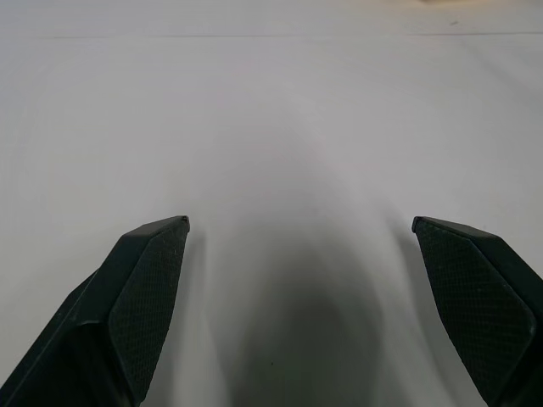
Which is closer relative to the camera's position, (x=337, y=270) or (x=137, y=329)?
(x=137, y=329)

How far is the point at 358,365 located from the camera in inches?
3.64

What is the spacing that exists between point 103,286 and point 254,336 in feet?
0.162

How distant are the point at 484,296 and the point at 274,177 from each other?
0.302 feet

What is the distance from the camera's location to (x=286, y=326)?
100mm

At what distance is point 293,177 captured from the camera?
5.64 inches

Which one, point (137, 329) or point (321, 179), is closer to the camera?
point (137, 329)

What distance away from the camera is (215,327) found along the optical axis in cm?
9.8

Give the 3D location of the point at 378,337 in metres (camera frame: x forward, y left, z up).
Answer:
(0.098, -0.031, -0.039)

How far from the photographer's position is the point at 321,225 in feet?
0.417

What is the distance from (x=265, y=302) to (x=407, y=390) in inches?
1.79

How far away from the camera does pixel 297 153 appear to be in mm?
155

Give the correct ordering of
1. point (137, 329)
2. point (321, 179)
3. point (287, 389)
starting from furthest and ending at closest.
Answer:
point (321, 179), point (287, 389), point (137, 329)

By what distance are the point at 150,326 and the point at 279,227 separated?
0.063 metres

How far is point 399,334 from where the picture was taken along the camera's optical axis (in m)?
0.099

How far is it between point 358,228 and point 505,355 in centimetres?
6.9

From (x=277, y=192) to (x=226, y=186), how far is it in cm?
2.1

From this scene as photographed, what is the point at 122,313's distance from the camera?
60mm

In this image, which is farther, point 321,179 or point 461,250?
point 321,179

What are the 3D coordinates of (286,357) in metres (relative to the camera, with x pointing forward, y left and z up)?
(0.094, -0.004, -0.043)

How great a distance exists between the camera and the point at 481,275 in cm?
6.8

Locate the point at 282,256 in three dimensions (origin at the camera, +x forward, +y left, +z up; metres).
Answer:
(0.115, -0.003, -0.017)

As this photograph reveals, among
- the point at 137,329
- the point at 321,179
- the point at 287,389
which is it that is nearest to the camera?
the point at 137,329
